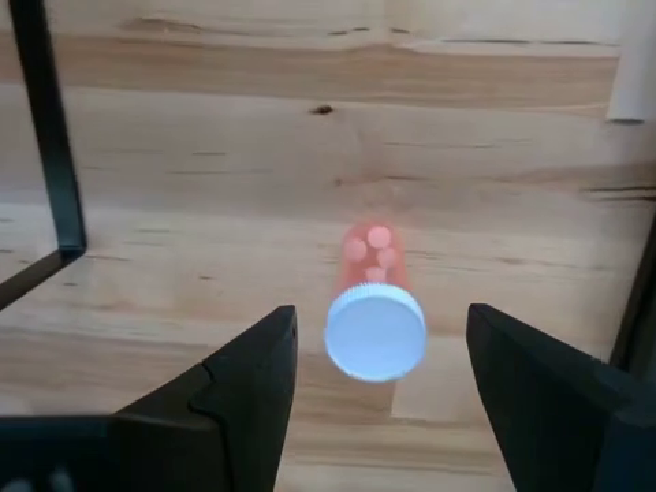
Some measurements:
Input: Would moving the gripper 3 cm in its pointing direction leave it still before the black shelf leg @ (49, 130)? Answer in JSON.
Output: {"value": true}
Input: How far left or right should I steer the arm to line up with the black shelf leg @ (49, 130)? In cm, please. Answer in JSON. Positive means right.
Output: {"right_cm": -12.0}
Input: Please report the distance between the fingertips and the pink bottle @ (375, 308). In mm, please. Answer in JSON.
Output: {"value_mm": 5}
